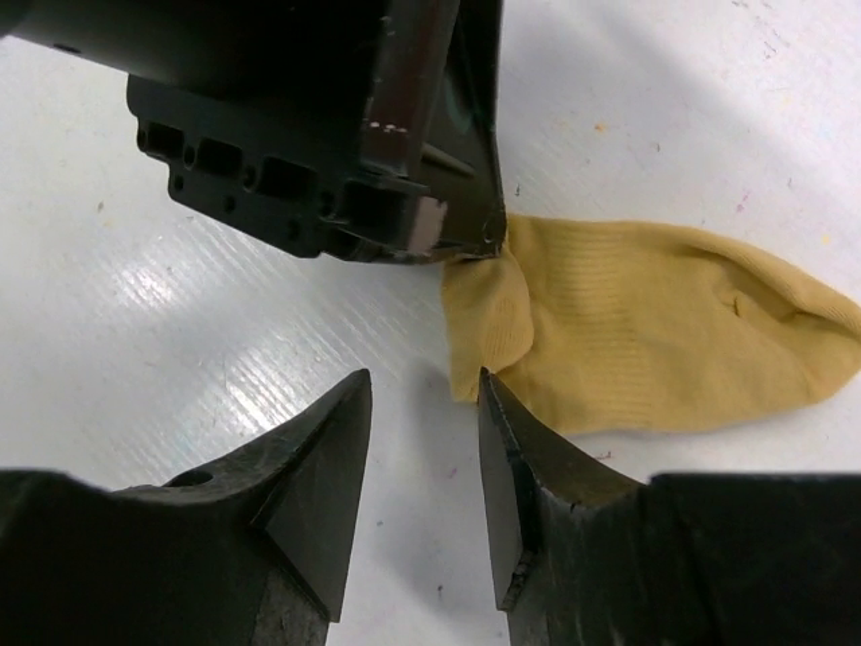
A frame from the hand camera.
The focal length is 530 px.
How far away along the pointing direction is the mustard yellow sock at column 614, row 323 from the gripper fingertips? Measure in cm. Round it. 4 centimetres
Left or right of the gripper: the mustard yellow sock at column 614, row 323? right
